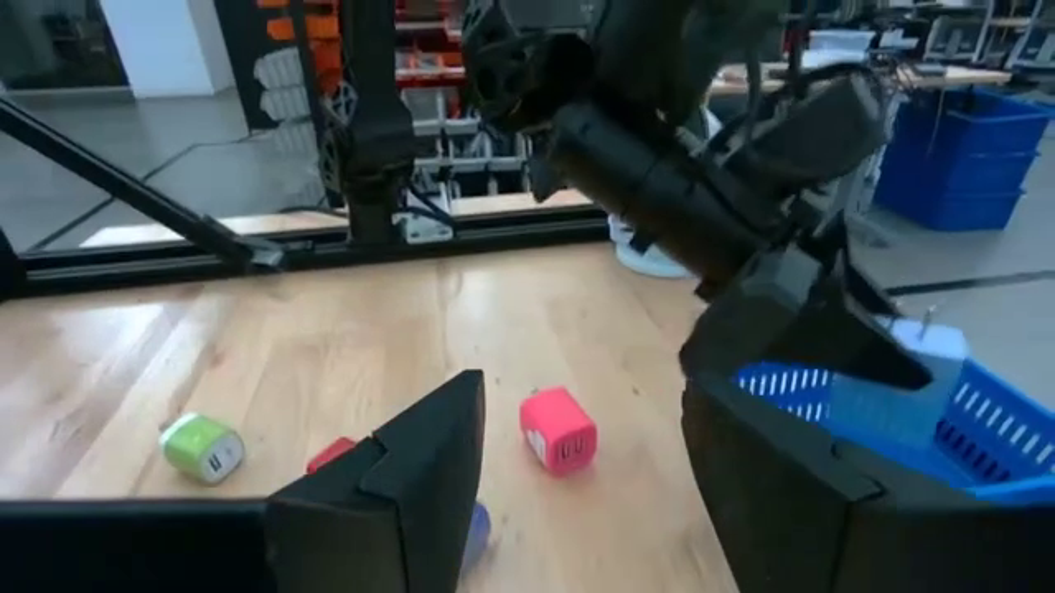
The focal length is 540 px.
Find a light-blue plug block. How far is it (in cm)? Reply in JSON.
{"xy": [884, 410], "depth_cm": 31.9}
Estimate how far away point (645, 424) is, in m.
0.358
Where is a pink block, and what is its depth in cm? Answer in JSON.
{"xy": [557, 429], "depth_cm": 30.9}
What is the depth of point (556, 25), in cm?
29.2
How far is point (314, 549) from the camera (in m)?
0.041
